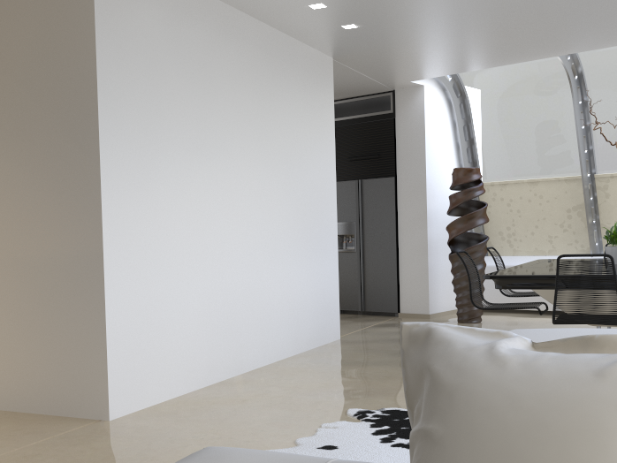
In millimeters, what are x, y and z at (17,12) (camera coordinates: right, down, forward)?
(-1831, -1375, 4897)

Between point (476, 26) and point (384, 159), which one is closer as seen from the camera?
point (476, 26)

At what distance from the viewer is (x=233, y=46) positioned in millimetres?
6218

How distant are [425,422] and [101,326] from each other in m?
3.73

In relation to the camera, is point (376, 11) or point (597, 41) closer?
point (376, 11)

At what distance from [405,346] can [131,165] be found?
3.77m

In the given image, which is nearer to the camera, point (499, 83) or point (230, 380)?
point (230, 380)

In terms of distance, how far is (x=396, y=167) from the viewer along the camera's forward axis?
10.1 m

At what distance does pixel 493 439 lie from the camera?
1.10m

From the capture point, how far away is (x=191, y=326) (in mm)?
5514

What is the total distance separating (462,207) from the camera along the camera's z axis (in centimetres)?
957

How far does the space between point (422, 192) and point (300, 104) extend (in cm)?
301

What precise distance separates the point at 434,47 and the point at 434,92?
2226 mm

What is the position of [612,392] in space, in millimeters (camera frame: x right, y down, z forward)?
(408, 218, 1069)

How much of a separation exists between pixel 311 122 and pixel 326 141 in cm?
40

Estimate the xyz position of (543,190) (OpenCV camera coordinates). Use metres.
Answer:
(2.99, -0.52, 10.20)

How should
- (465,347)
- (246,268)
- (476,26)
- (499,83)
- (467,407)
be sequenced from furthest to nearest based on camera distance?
(499,83), (476,26), (246,268), (465,347), (467,407)

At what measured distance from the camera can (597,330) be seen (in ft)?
5.89

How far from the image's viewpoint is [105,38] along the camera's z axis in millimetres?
4740

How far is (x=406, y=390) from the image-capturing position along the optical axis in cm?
141

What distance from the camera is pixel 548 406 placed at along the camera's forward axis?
109 cm

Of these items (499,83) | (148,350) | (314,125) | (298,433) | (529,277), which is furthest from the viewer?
(499,83)

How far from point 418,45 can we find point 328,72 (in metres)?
0.93
